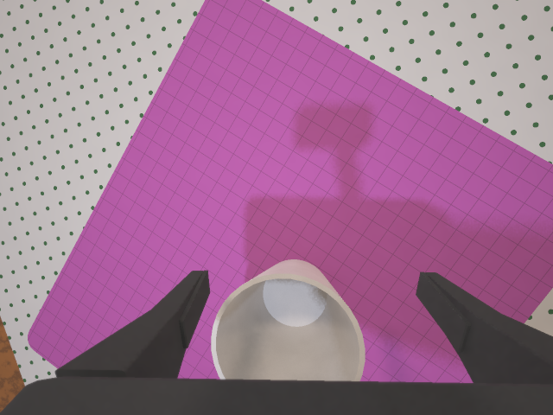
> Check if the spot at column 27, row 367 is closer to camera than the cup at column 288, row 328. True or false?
false
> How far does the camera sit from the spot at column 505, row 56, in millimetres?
208 millimetres
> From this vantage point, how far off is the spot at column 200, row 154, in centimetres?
24.5 centimetres
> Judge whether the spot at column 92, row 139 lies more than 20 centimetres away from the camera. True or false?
true
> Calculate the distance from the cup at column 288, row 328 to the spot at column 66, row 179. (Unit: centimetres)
26.3 centimetres
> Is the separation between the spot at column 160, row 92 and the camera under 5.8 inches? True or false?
false
